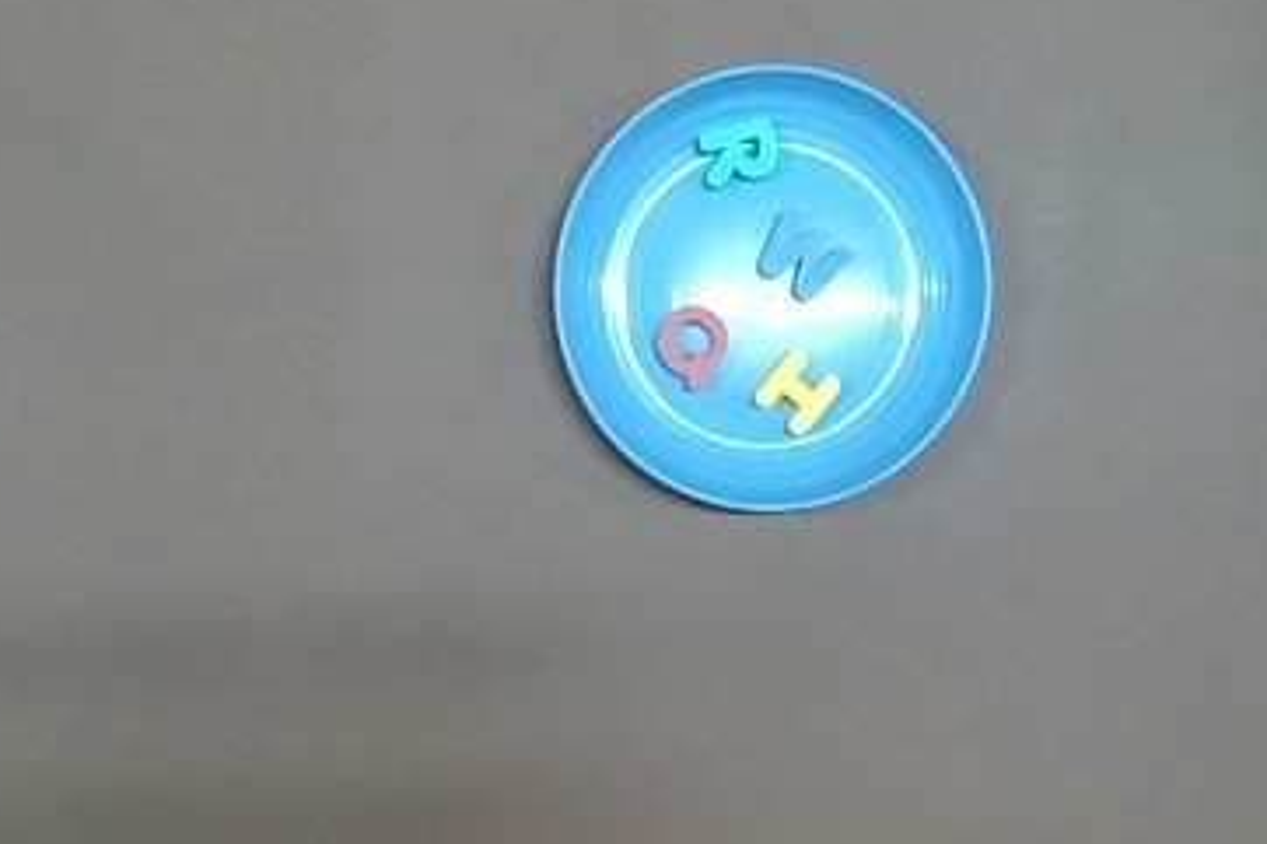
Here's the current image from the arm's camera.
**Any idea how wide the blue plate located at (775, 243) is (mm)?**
about 196 millimetres

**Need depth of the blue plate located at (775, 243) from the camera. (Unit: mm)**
about 623 millimetres

